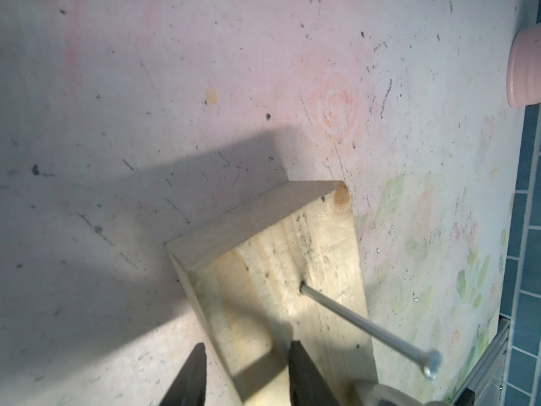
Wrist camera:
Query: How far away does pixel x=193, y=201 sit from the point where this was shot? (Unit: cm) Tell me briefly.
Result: Pixel x=193, y=201 sits 10.4 centimetres from the camera.
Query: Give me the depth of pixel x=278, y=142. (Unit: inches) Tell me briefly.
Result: Relative to the camera, pixel x=278, y=142 sits at a depth of 5.2 inches.
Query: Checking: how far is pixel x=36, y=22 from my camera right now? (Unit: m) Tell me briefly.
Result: Seen from the camera, pixel x=36, y=22 lies at a depth of 0.070 metres.
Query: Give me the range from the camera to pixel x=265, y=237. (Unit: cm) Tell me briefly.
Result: From the lens, pixel x=265, y=237 is about 8.3 centimetres away.
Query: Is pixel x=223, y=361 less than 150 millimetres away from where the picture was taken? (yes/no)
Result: Yes
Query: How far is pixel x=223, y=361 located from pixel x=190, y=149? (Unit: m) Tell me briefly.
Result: The distance separating pixel x=223, y=361 and pixel x=190, y=149 is roughly 0.082 metres.
